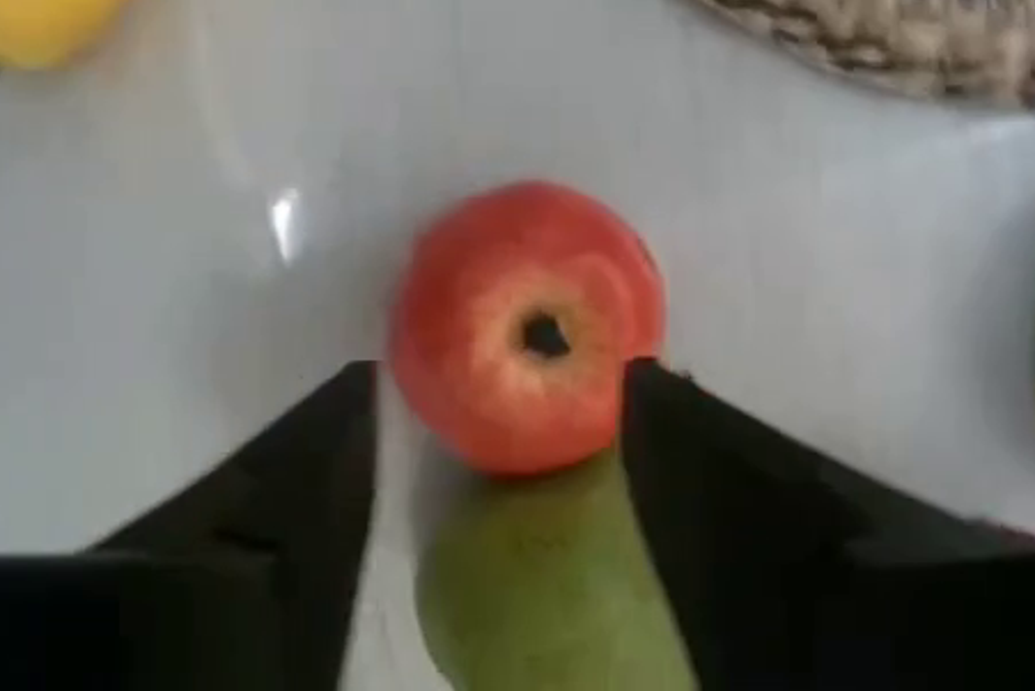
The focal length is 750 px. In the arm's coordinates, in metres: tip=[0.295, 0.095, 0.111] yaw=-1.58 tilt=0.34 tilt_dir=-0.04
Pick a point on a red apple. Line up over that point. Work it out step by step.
Red apple: at (526, 324)
Spot straight below the gripper: (483, 342)
Gap right in the picture: about 0.011 m
Gap up in the picture: about 0.004 m
Picture right, in the arm's axes = (cos(yaw), sin(yaw)) = (cos(-1.58), sin(-1.58)) = (-0.009, -1.000)
Picture up, in the arm's axes = (-sin(yaw), cos(yaw)) = (1.000, -0.009)
Move = gap right * picture right + gap up * picture up = 0.011 * (-0.009, -1.000) + 0.004 * (1.000, -0.009) = (0.004, -0.011) m
Goal = tip + move = (0.295, 0.095) + (0.004, -0.011) = (0.299, 0.084) m
Distance to move = sqrt(0.004^2 + (-0.011)^2) = 0.012 m
Lined up already (within 0.02 m)? 0.012 < 0.02, so yes
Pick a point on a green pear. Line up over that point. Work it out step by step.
Green pear: at (533, 588)
Spot straight below the gripper: (483, 342)
Gap right in the picture: about 0.010 m
Gap up in the picture: about -0.053 m
Picture right, in the arm's axes = (cos(yaw), sin(yaw)) = (cos(-1.58), sin(-1.58)) = (-0.009, -1.000)
Picture up, in the arm's axes = (-sin(yaw), cos(yaw)) = (1.000, -0.009)
Move = gap right * picture right + gap up * picture up = 0.010 * (-0.009, -1.000) + (-0.053) * (1.000, -0.009) = (-0.053, -0.010) m
Goal = tip + move = (0.295, 0.095) + (-0.053, -0.010) = (0.242, 0.085) m
Distance to move = sqrt((-0.053)^2 + (-0.010)^2) = 0.054 m
Lined up already (within 0.02 m)? 0.054 >= 0.02, so no
